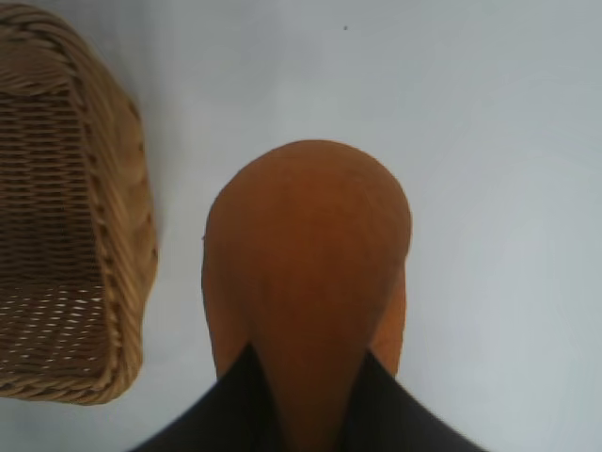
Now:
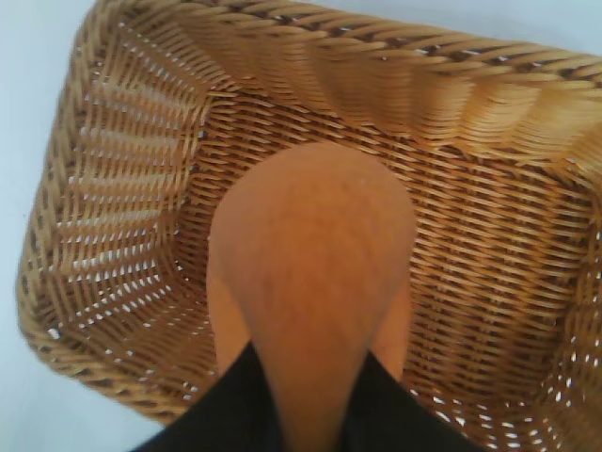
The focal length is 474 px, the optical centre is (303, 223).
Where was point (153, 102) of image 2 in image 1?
out of view
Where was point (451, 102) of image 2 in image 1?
out of view
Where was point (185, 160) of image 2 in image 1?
out of view
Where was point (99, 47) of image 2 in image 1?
out of view
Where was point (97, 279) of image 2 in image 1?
out of view
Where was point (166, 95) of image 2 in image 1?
out of view
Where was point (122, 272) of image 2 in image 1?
out of view
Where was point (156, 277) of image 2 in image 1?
out of view
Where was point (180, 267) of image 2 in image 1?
out of view
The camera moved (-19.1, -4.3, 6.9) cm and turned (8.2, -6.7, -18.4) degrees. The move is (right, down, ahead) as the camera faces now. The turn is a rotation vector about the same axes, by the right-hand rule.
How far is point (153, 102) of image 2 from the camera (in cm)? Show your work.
In image 1: out of view, so can't triangulate
Depth ≈ 25.4 cm
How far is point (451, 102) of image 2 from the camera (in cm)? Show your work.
In image 1: out of view, so can't triangulate
Depth ≈ 20.1 cm
